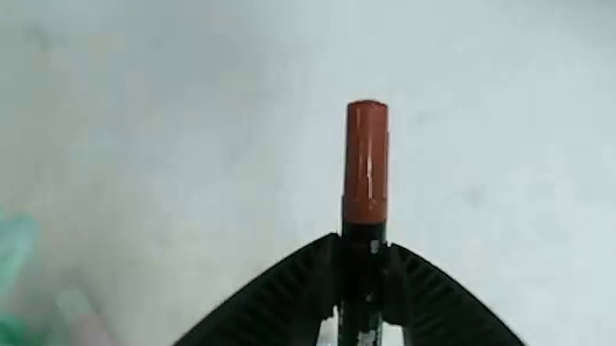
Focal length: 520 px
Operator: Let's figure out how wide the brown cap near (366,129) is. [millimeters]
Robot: It's about 10 mm across.
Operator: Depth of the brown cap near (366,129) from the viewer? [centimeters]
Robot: The brown cap near (366,129) sits about 12.9 cm away.
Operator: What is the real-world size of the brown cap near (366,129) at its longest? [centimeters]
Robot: My estimate is 3.0 cm.
